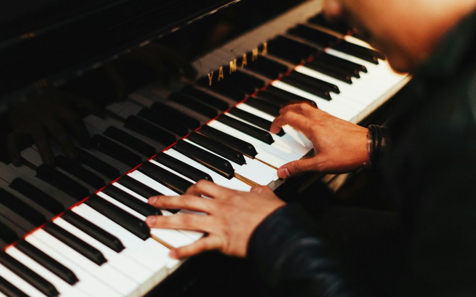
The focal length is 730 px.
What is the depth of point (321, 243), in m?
0.810
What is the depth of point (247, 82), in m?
1.094
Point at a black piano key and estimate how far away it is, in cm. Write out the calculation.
Position in the image: (120, 217)
Edges: (89, 197), (149, 235)
Apparent size = √((149 - 89)² + (235 - 197)²) = 71 px
Actual size ≈ 8.6 cm
Depth = focal length · actual size / apparent size = 730 · 8.6 / 71 = 88.4 cm
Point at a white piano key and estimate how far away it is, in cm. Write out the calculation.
Position in the image: (132, 243)
Edges: (78, 206), (177, 265)
Apparent size = √((177 - 78)² + (265 - 206)²) = 115 px
Actual size ≈ 13.6 cm
Depth = focal length · actual size / apparent size = 730 · 13.6 / 115 = 86.3 cm
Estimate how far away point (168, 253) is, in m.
0.858
